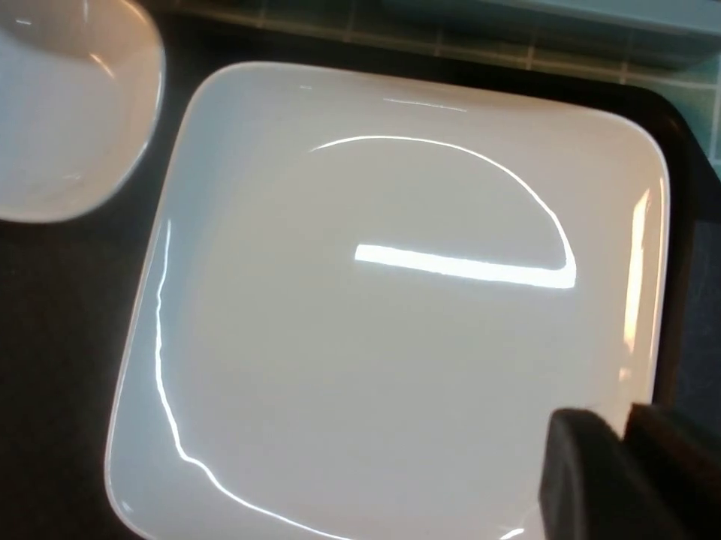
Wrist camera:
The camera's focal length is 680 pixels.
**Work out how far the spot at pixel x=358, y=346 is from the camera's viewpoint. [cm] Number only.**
32.8

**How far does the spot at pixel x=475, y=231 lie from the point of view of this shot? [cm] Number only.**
33.5

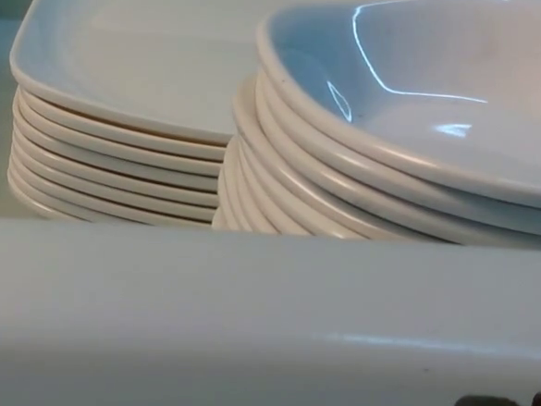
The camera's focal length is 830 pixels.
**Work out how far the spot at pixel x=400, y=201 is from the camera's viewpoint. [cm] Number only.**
18.7

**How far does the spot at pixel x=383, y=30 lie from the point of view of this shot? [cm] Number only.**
27.1

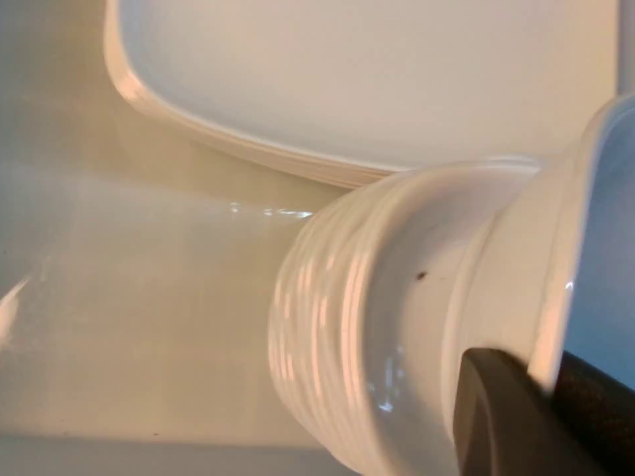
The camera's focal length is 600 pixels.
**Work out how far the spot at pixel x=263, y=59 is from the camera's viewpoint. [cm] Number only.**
26.9

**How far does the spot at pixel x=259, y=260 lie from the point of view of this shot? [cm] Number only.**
31.6

